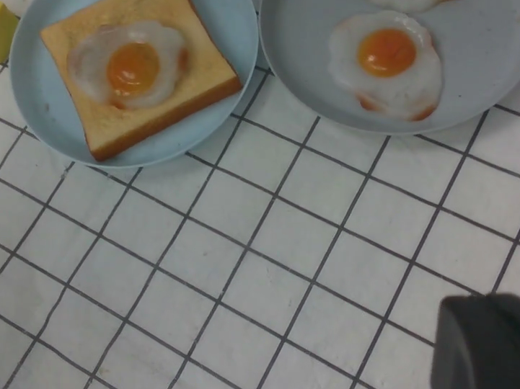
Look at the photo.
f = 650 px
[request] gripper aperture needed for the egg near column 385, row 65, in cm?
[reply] The egg near column 385, row 65: about 7.4 cm.
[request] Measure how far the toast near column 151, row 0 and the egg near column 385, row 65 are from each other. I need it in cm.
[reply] roughly 17.7 cm
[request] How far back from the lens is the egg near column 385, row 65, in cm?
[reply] Roughly 44.2 cm from the viewpoint.
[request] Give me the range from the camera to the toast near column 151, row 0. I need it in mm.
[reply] It's about 486 mm away.
